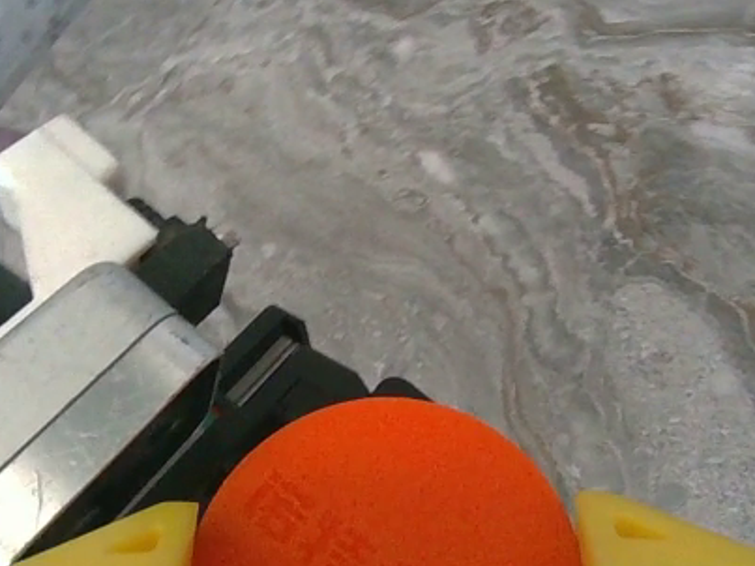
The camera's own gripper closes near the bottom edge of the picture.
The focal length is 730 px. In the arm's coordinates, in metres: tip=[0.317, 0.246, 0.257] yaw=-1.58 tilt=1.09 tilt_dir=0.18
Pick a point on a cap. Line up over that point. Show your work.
Cap: pixel (388, 563)
Going straight down, the gripper lands at: (379, 540)
Error right in the image ~ 0.006 m
Error up in the image ~ -0.006 m
Image right, in the arm's axes = (cos(yaw), sin(yaw)) = (cos(-1.58), sin(-1.58)) = (-0.009, -1.000)
Image up, in the arm's axes = (-sin(yaw), cos(yaw)) = (1.000, -0.009)
Move = error right * image right + error up * image up = 0.006 * (-0.009, -1.000) + (-0.006) * (1.000, -0.009) = (-0.006, -0.006) m
Goal = tip + move = (0.317, 0.246) + (-0.006, -0.006) = (0.311, 0.240) m
Distance to move = sqrt((-0.006)**2 + (-0.006)**2) = 0.008 m
Lined up before moving (within 0.02 m)? 0.008 < 0.02, so yes
